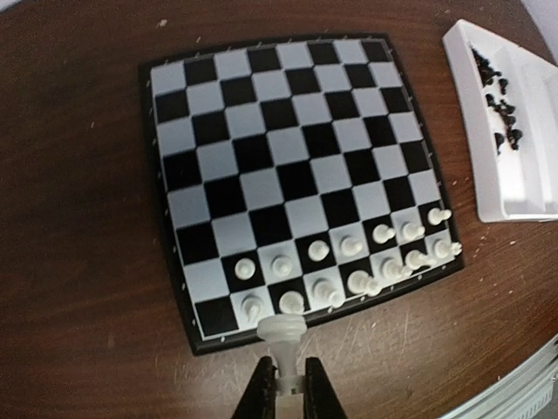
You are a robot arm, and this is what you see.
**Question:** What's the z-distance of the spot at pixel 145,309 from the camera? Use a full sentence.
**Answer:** From where the picture was taken, the spot at pixel 145,309 is about 9.3 inches away.

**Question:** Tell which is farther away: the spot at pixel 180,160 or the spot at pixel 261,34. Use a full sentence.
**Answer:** Out of the spot at pixel 180,160 and the spot at pixel 261,34, the one further from the camera is the spot at pixel 261,34.

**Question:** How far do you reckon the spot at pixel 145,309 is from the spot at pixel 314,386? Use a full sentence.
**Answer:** A straight line from the spot at pixel 145,309 to the spot at pixel 314,386 would be 8.5 inches long.

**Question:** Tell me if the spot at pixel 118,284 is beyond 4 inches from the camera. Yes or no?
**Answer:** Yes

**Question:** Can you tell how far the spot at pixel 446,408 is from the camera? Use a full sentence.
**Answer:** The spot at pixel 446,408 sits 10.5 inches from the camera.

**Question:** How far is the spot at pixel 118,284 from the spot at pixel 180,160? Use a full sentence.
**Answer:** A straight line from the spot at pixel 118,284 to the spot at pixel 180,160 would be 5.0 inches long.

